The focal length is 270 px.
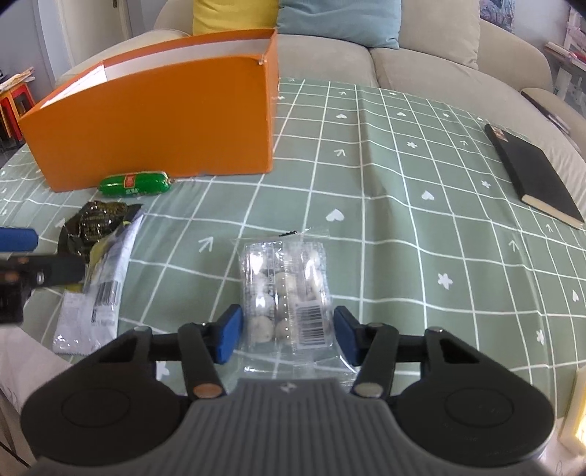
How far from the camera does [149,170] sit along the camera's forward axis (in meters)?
0.250

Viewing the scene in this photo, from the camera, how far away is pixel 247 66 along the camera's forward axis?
176mm

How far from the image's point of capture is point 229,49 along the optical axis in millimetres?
325

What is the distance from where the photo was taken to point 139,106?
0.631ft

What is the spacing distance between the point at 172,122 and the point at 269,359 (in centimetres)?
20.7

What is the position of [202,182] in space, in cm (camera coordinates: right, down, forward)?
(-8.6, -6.4, 25.8)

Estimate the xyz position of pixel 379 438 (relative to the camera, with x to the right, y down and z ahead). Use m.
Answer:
(0.017, 0.036, 0.040)

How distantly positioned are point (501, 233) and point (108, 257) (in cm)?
36.5

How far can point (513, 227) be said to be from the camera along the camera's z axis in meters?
0.227

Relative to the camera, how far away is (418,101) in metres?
0.421

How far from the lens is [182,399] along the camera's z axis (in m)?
0.053

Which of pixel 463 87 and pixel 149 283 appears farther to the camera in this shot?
pixel 463 87

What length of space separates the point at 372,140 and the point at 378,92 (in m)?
0.206

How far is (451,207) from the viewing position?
24.1 centimetres

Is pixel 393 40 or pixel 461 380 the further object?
pixel 393 40

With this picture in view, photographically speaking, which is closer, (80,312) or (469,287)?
(80,312)

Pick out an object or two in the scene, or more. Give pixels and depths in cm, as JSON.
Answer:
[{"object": "checked tablecloth", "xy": [403, 175], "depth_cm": 26.8}]

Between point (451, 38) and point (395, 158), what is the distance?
927 mm
